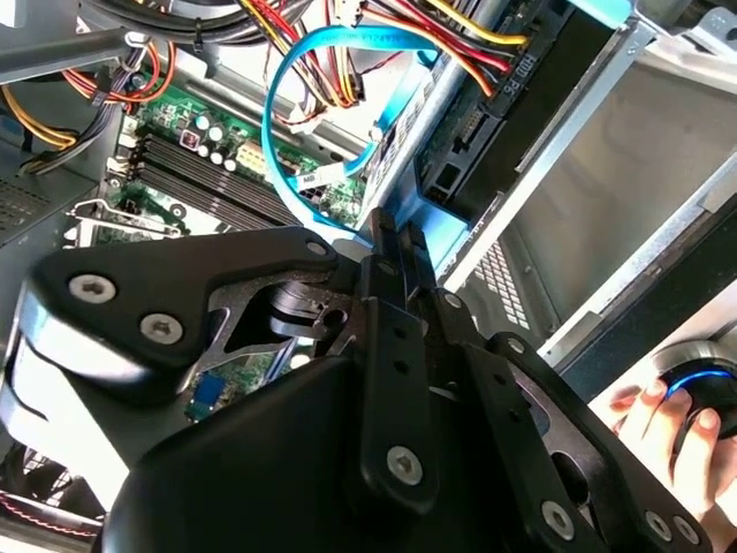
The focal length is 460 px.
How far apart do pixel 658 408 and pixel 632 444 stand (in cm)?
3.5

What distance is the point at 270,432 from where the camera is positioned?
6.7 centimetres

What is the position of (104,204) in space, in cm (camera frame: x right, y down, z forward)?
(-17.2, -4.6, 29.6)

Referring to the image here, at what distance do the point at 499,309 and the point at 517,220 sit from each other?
0.339ft

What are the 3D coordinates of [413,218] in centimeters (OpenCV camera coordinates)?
(1.6, -1.9, 15.4)

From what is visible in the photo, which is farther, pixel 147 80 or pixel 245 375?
pixel 245 375

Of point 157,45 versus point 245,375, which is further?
point 245,375

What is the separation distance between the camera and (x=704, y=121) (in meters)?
0.166

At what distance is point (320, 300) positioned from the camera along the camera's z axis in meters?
0.110

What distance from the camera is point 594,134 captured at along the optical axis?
0.801 ft

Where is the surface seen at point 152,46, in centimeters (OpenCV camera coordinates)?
(-11.6, -12.3, 24.4)

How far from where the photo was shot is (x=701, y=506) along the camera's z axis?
343mm

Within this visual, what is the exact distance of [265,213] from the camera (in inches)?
12.00

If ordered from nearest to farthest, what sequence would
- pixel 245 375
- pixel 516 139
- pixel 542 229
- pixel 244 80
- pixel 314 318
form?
pixel 314 318
pixel 516 139
pixel 542 229
pixel 244 80
pixel 245 375

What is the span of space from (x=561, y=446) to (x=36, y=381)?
0.336 feet

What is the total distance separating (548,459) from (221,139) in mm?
265

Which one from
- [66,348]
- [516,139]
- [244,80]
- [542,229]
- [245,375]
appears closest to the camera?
[66,348]

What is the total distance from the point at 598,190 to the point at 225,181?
0.218 m

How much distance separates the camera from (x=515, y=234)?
281 mm

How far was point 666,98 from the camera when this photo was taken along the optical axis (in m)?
0.194

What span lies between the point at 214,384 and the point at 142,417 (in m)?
0.353

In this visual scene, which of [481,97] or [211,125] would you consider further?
[211,125]

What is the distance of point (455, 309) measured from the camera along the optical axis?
125 mm
